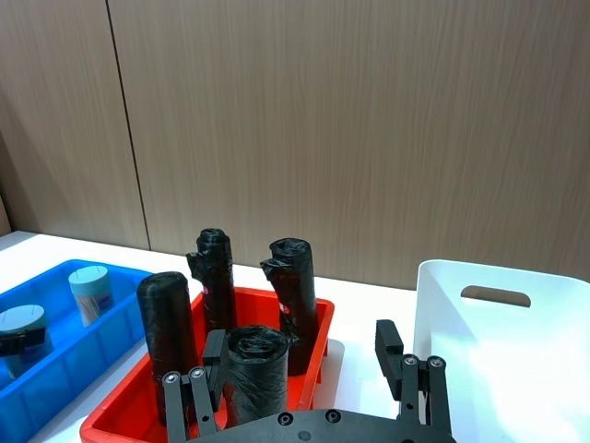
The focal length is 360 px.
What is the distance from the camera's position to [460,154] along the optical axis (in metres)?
0.515

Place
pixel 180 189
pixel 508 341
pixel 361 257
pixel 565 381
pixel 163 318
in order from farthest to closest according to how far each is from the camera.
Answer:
pixel 180 189, pixel 361 257, pixel 508 341, pixel 565 381, pixel 163 318

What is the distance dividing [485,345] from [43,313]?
54.3 centimetres

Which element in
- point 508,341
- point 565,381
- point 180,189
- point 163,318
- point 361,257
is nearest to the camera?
point 163,318

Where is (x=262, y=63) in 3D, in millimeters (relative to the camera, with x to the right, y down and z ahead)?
(-47, -243, 555)

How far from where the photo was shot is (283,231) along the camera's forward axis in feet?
2.126

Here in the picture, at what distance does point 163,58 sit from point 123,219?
1.103ft

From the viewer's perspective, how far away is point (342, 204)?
597mm

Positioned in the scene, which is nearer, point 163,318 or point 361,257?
point 163,318

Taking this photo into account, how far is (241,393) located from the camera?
243 mm

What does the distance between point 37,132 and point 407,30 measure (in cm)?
72.1

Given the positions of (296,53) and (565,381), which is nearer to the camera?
(565,381)

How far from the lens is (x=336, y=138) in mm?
561

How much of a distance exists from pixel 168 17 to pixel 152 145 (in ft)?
0.709

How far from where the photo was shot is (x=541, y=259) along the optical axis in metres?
0.532

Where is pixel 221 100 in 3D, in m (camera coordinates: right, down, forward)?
(-0.117, -0.200, 0.595)

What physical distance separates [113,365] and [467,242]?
1.726 ft

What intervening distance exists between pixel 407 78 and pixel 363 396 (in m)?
0.415

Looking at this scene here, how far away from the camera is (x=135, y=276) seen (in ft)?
1.732

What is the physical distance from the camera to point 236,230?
67.7 centimetres

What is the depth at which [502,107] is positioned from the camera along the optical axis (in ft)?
1.573

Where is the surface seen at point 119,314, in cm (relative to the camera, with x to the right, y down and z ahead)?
(-21.6, 11.5, 44.8)

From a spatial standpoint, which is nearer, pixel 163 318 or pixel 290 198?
pixel 163 318
